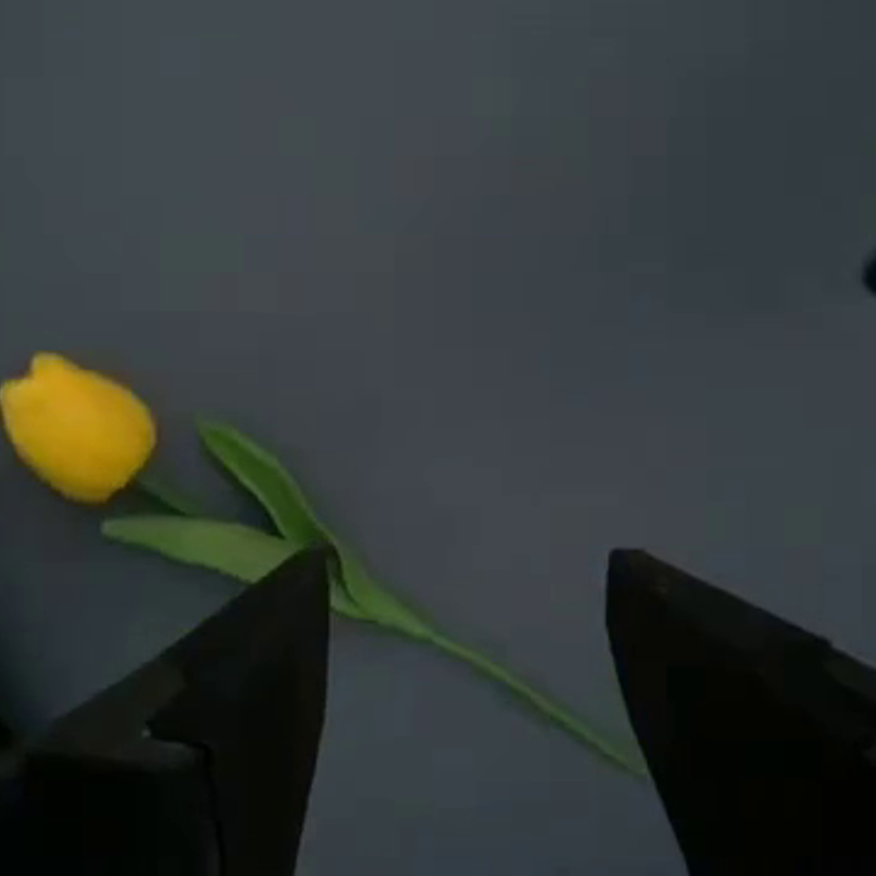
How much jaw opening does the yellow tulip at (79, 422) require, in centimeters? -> Just about 4.3cm.
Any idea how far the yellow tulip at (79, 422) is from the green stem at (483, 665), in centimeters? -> My estimate is 17.0cm.
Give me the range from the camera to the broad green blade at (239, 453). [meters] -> 0.274m from the camera.
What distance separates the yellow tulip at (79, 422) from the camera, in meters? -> About 0.235m from the camera.
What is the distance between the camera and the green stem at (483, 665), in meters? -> 0.301m from the camera.
